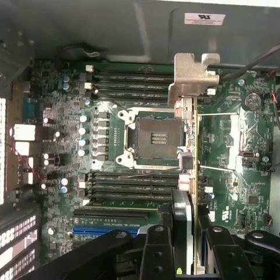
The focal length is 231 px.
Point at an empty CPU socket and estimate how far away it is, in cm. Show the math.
Pixel: (157, 138)
Endpoints: (135, 138), (182, 139)
Size in the image = √((182 - 135)² + (139 - 138)²) = 47 px
True size ≈ 5.7 cm
Distance = focal length × true size / size in the image = 231 × 5.7 / 47 = 28.0 cm
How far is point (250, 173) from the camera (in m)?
0.29
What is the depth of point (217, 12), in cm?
16.5
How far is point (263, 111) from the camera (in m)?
0.28
